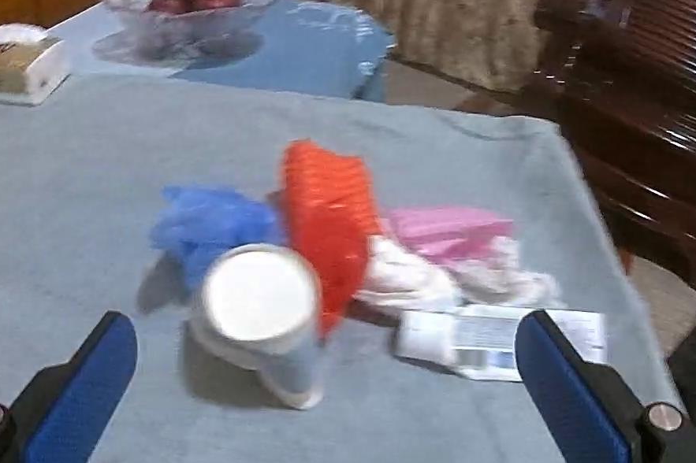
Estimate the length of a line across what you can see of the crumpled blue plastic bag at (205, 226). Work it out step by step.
Actual size ~ 6.9 cm
Edge pixels: (159, 252), (255, 199)
Apparent size = sqrt((255 - 159)**2 + (252 - 199)**2) = 110 px
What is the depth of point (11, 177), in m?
0.374
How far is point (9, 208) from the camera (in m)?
0.339
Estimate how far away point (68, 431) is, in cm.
7.2
